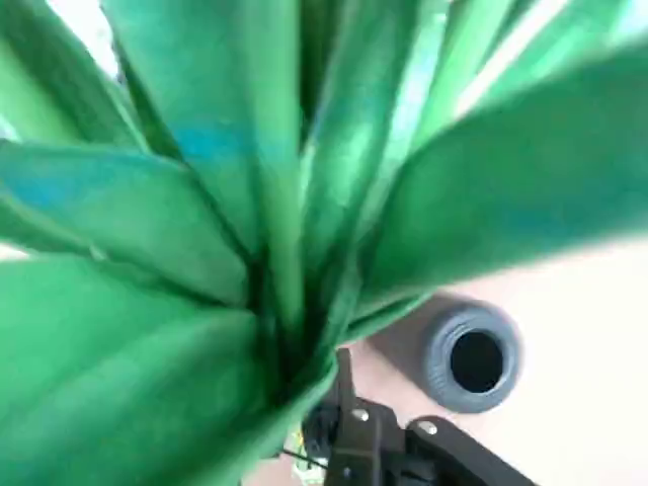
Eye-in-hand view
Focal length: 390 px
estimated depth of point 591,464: 0.465 meters.
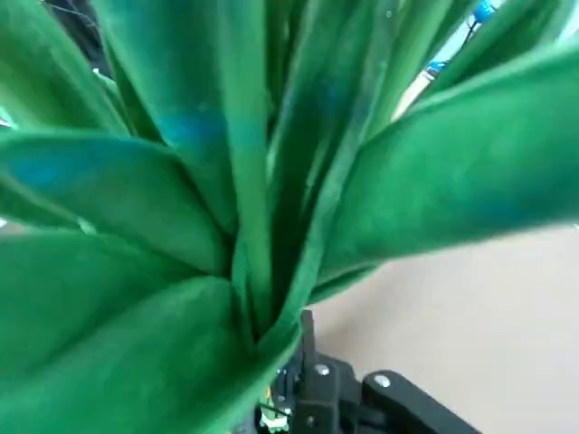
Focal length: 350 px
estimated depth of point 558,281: 0.502 meters.
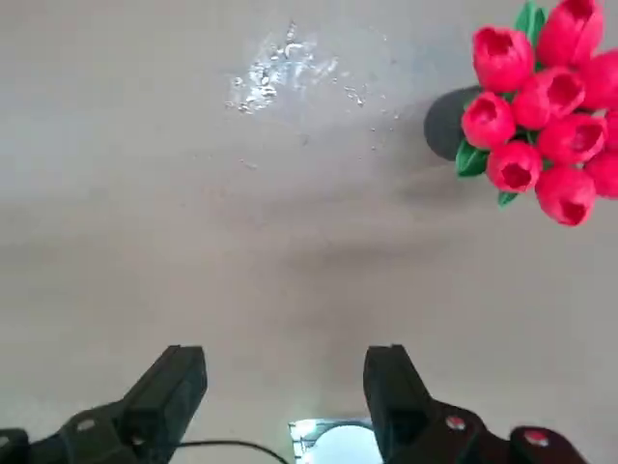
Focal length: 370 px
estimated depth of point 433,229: 0.581 meters.
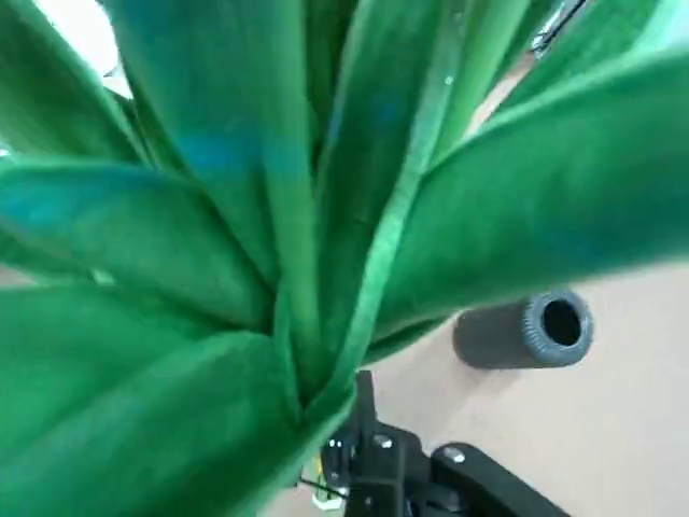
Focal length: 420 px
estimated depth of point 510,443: 0.614 meters.
